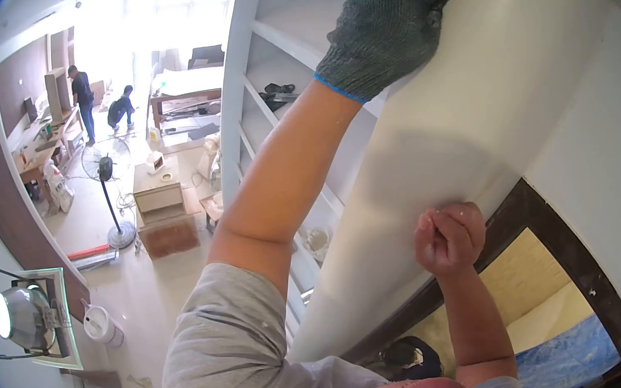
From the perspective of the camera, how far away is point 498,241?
0.491m

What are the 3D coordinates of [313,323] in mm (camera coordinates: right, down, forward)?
(-1, 354, 639)

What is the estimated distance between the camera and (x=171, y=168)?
1.843 m

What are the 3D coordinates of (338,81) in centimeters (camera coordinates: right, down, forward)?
(2.2, -9.9, 21.0)

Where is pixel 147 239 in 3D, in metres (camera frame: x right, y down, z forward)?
(-1.517, 0.392, 1.985)

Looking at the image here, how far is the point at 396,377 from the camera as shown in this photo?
1.460 metres

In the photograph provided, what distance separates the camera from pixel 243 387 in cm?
15.2

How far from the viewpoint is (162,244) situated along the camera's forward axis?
2.080 meters

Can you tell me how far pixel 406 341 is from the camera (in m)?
1.546

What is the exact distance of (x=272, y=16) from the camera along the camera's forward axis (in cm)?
76.5

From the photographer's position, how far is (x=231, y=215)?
27.9 centimetres

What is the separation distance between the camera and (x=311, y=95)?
235 millimetres
